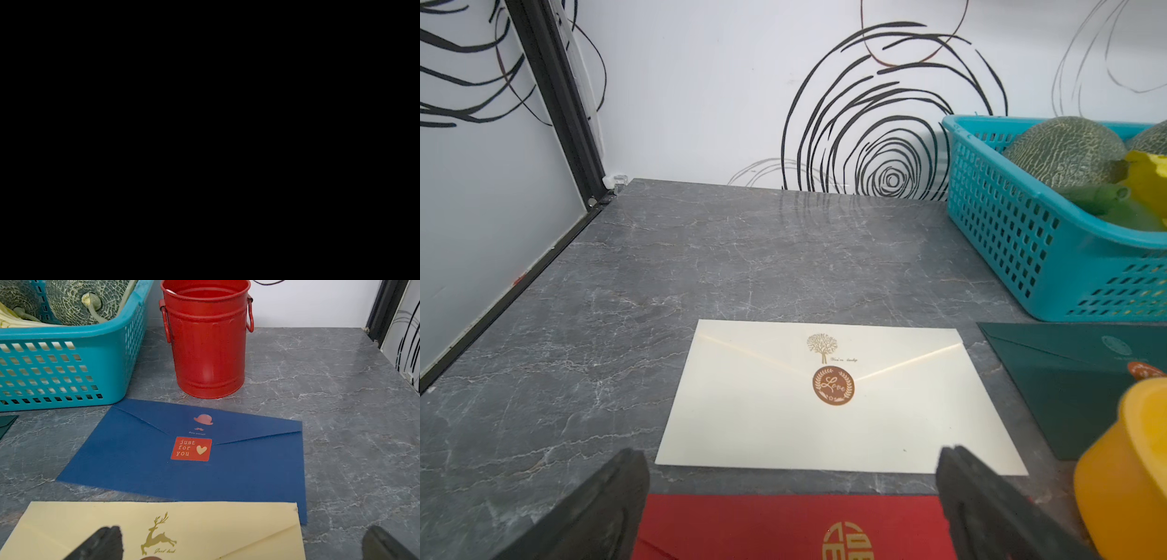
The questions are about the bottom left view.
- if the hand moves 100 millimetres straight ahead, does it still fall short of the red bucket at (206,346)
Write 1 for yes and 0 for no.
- 1
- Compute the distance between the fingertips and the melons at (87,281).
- 333 millimetres
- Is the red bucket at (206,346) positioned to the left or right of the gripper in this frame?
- left
